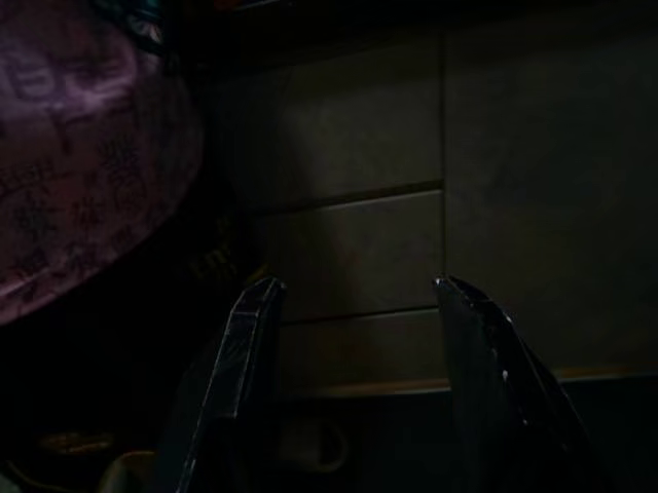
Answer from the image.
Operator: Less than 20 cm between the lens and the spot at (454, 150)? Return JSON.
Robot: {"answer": false}
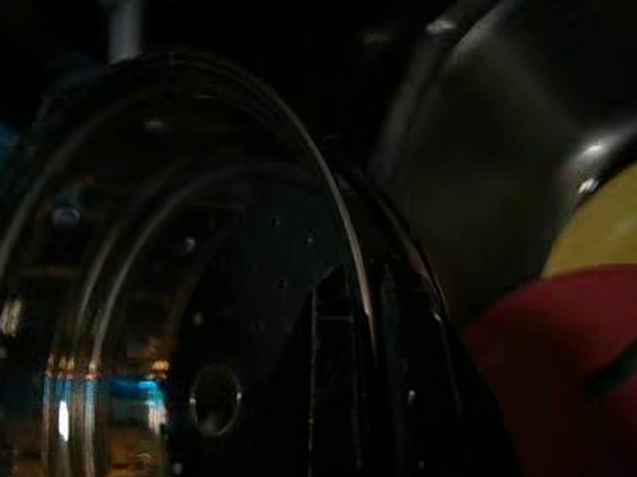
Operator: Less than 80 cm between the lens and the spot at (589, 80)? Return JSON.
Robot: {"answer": true}
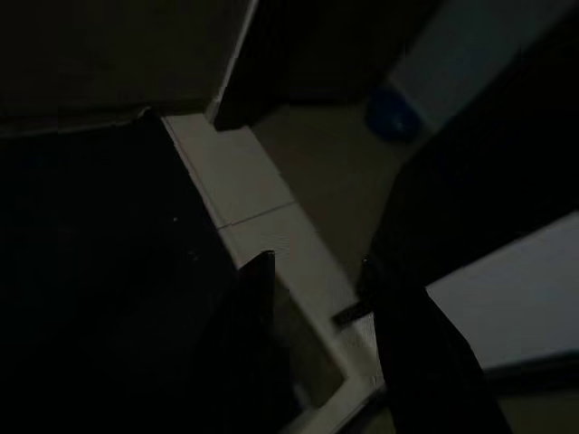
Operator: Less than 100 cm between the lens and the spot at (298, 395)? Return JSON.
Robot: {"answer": true}
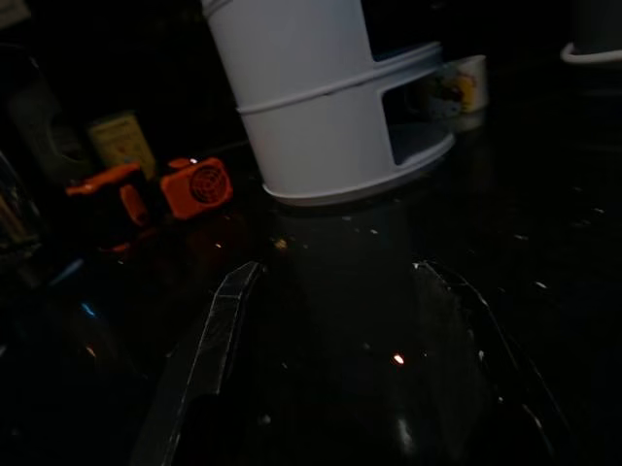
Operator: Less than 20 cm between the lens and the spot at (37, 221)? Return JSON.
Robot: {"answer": false}
